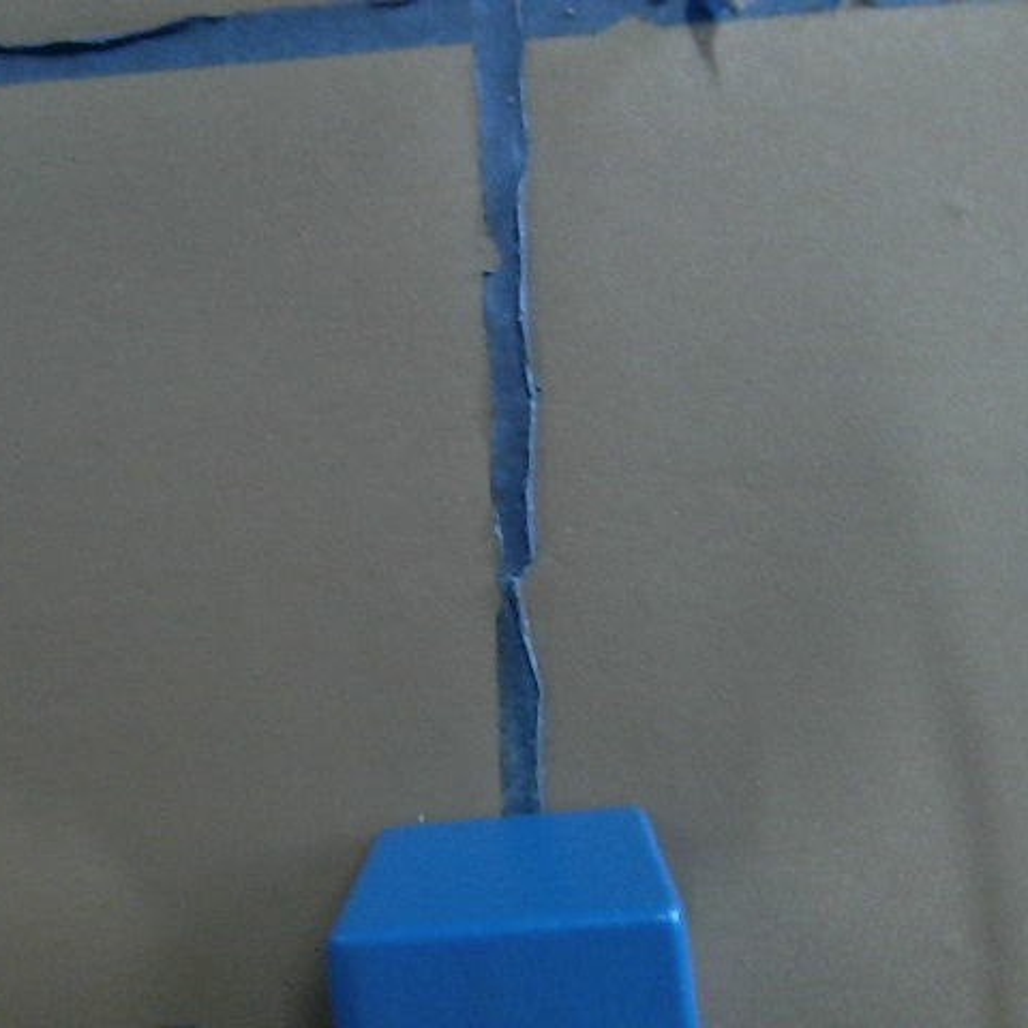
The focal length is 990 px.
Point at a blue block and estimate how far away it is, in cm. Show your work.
Position in the image: (534, 919)
Endpoints: (341, 918), (682, 918)
Span in pixels = 682 - 341 = 341 px
Real span ≈ 4.9 cm
Depth = focal length · real span / span in pixels = 990 · 4.9 / 341 = 14.2 cm
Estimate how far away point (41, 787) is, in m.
0.194
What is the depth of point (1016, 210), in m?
0.176
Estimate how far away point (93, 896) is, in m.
0.193
